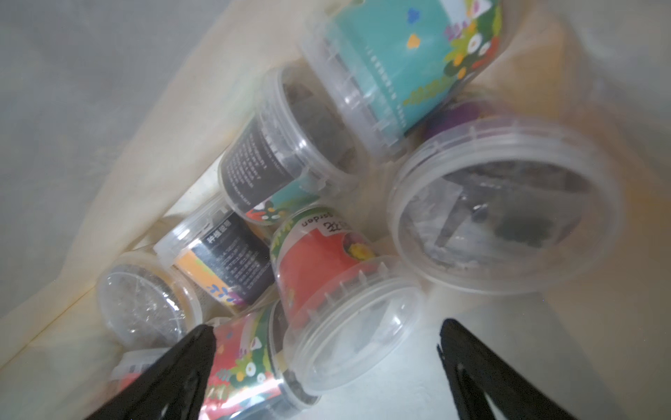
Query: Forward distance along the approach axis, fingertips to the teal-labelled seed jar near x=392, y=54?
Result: 0.038 m
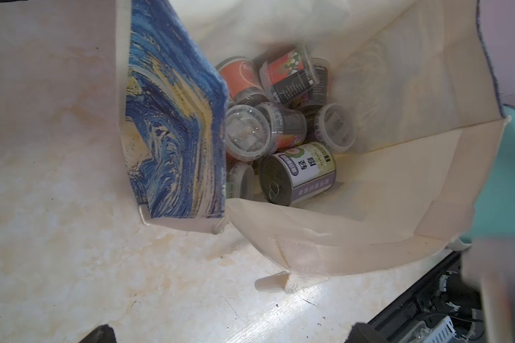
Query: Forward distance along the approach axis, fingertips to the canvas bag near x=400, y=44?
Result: 0.287 m
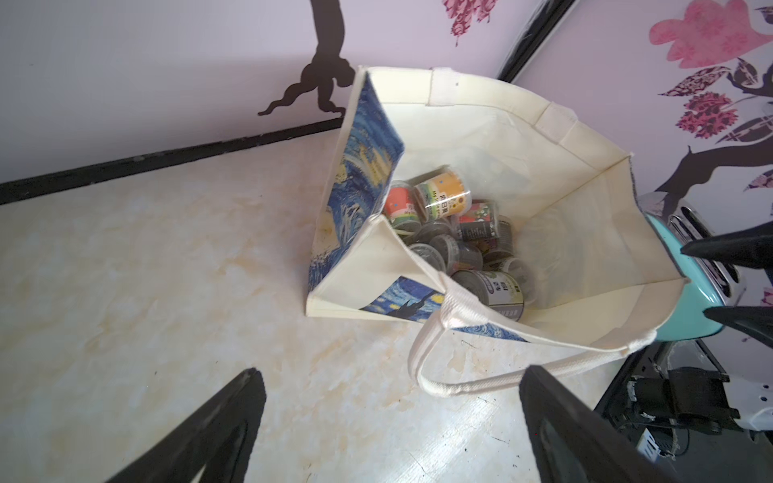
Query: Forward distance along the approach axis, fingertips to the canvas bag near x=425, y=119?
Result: 0.263 m
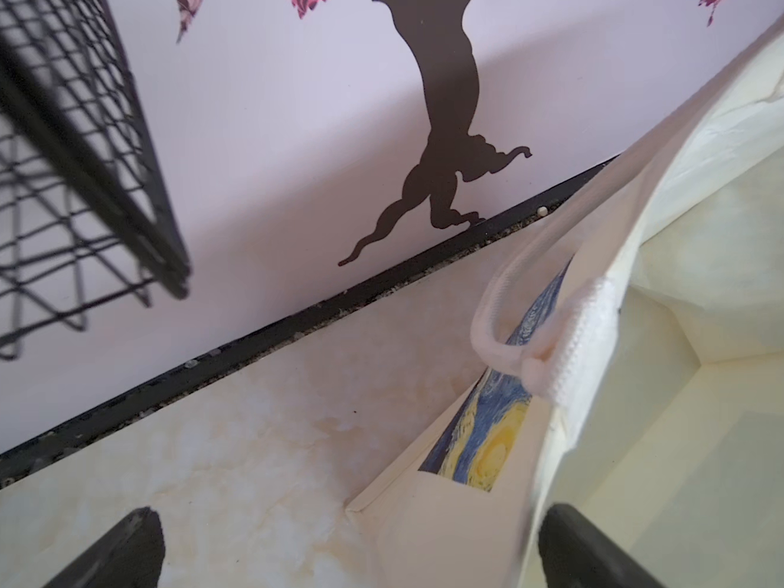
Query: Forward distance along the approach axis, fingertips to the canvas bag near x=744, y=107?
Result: 0.072 m
